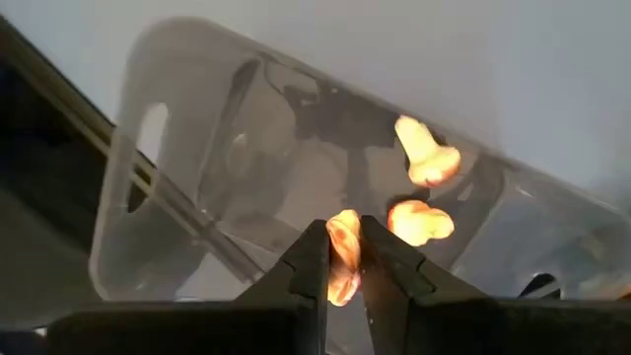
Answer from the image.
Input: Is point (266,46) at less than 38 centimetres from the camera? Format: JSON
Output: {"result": true}
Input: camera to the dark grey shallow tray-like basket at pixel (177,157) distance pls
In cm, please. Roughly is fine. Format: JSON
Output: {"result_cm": 22}
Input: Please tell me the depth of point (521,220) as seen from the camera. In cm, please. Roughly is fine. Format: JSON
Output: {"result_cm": 20}
